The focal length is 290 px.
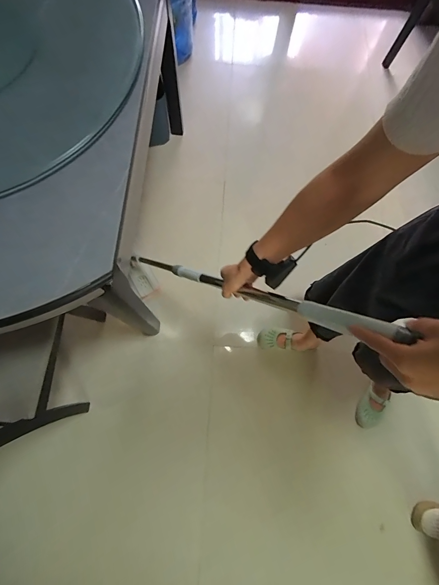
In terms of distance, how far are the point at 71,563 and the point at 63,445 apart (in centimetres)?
43.9

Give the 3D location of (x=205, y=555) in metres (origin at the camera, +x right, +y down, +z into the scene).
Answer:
(-0.054, 1.043, 1.140)

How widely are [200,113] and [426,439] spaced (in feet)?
5.995

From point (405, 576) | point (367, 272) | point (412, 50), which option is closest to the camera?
point (367, 272)

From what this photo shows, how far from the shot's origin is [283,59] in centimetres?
179.2

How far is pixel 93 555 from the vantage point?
45.36 inches

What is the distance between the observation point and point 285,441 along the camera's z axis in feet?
4.101

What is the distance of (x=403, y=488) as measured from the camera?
1103 millimetres

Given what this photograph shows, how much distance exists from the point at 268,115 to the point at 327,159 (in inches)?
16.95

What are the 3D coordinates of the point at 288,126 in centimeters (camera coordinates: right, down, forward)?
(41.2, -98.6, 171.0)

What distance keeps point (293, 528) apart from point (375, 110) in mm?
2167

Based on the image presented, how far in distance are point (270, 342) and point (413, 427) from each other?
2.168 feet

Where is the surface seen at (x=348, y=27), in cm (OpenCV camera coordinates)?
(79.2, -162.5, 175.8)

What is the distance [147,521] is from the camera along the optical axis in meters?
1.222

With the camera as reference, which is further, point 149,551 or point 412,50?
point 412,50

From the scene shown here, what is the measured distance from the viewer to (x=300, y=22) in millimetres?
1793

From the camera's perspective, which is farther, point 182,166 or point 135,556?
point 182,166

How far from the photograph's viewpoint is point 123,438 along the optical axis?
1412mm

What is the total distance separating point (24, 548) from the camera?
43.40 inches

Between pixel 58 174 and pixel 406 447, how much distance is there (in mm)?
1486

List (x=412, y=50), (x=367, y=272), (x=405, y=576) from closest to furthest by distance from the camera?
(x=367, y=272)
(x=405, y=576)
(x=412, y=50)

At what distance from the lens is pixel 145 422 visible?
4.783 ft

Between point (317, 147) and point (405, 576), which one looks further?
point (317, 147)
